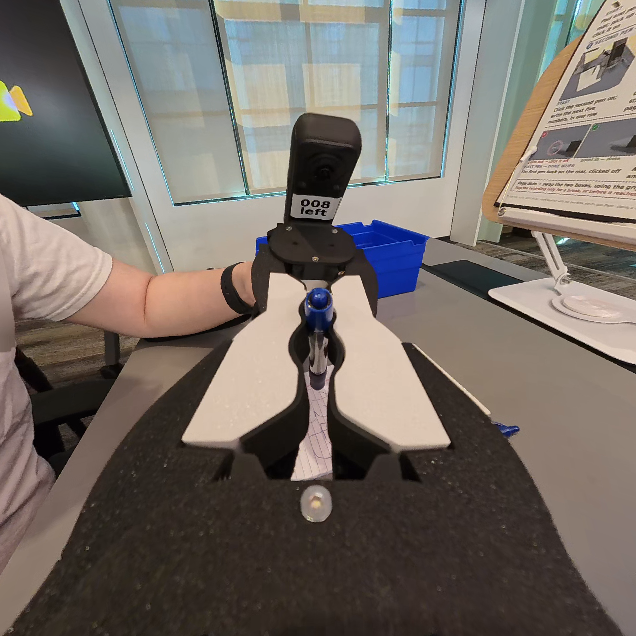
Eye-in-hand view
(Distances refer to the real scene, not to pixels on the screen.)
Any idea how far pixel (x=82, y=46) is from pixel (x=249, y=50)?
1.2 m
Is the separation between pixel (x=523, y=39) and the camera under 2 m? Yes or no?
No
Please give distance of pixel (x=369, y=79) from pixel (x=523, y=39).
1.4 m
Checking: how far is pixel (x=252, y=273) from pixel (x=228, y=310)?
0.2 m
